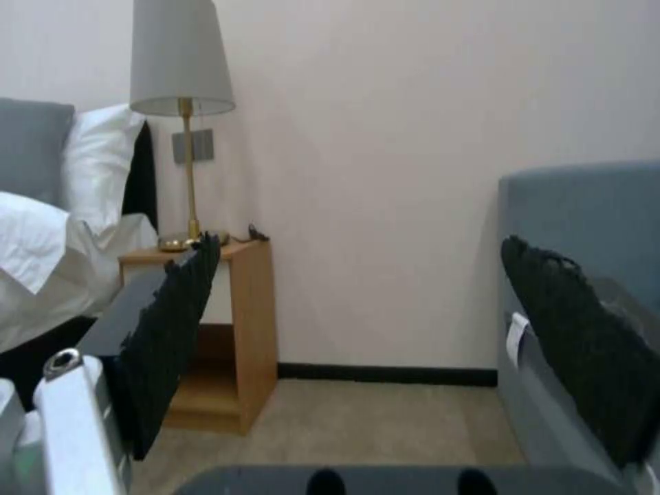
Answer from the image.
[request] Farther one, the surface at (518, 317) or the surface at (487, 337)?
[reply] surface at (487, 337)
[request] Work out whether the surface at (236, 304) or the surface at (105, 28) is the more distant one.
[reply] surface at (105, 28)
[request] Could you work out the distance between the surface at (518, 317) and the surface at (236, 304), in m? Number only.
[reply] 0.781
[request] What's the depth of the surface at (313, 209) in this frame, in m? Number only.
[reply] 1.279
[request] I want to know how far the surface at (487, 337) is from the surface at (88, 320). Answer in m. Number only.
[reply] 1.294
